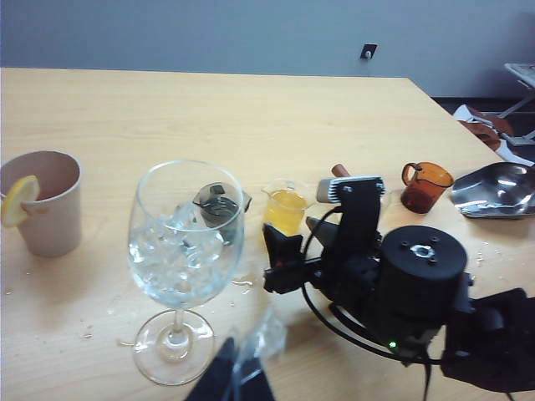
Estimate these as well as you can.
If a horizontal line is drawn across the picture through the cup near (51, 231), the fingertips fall below it.
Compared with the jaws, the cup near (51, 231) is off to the left.
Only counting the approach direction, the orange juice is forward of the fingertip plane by 36.0 cm.
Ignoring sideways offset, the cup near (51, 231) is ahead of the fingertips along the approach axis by 24.5 cm.
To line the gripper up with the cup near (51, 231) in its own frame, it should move 21.1 cm left and 12.7 cm down.
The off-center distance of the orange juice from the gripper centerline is 2.2 cm right.
